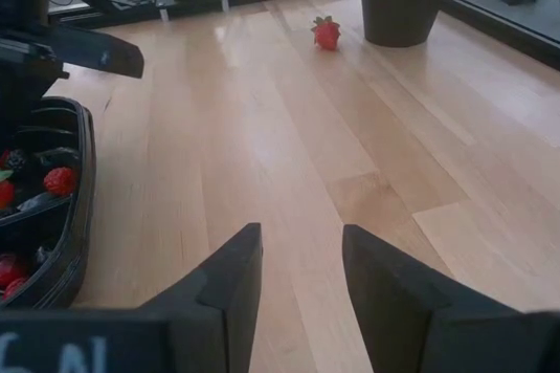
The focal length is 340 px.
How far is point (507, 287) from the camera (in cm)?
19.0
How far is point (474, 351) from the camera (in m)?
0.049
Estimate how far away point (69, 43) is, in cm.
21.5
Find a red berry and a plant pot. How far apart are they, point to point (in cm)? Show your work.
Red berry: pixel (7, 268), depth ≈ 19.6 cm
Plant pot: pixel (398, 20), depth ≈ 40.0 cm
Difference across the image ≈ 39.0 cm
Depth difference = 40.0 − 19.6 = 20.4 cm
Straight-line distance = √(difference across the image² + depth difference²) = √(39.0² + 20.4²) = 44.0 cm
